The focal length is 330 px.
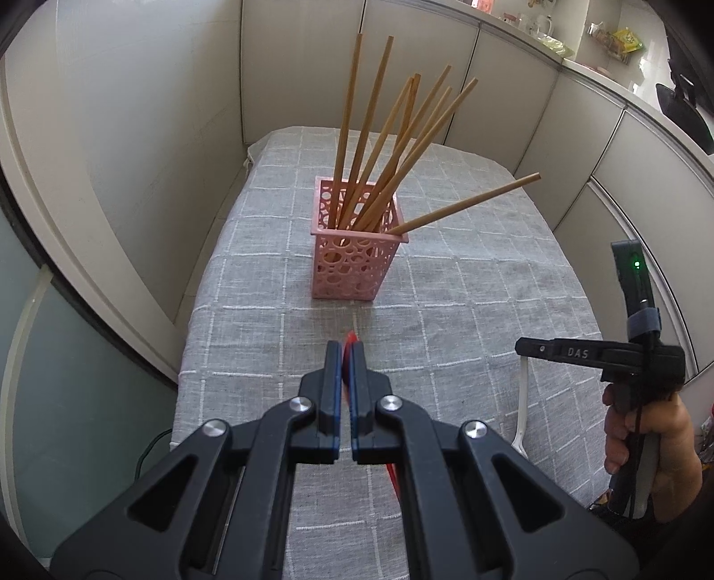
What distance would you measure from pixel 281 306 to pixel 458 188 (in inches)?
15.58

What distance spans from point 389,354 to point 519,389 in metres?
0.163

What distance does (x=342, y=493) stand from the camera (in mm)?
178

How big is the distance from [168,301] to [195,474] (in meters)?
0.625

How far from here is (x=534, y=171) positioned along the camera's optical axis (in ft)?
2.934

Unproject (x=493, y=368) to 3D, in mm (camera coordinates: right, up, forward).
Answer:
(165, -95, 262)

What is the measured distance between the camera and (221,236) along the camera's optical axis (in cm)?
32.2

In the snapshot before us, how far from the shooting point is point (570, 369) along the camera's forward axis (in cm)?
26.9

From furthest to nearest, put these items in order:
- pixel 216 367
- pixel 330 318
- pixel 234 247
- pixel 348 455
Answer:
pixel 234 247, pixel 330 318, pixel 216 367, pixel 348 455

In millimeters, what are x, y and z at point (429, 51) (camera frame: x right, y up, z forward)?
(287, 761, 646)

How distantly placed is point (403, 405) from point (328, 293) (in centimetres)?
21.2

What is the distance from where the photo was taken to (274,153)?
0.455 meters

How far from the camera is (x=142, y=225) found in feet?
1.357

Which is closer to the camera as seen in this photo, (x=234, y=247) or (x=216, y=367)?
(x=216, y=367)

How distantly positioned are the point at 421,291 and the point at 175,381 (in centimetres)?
36.9

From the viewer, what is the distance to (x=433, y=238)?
37.5 cm

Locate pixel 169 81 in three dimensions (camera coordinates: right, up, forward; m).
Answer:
(-0.348, 0.400, 0.361)

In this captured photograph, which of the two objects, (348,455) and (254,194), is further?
(254,194)

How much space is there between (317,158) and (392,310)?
0.316 meters

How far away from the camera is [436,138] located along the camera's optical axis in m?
0.928

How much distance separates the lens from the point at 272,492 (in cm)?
4.1

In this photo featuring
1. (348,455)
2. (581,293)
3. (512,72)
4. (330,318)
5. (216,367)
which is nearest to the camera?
(348,455)
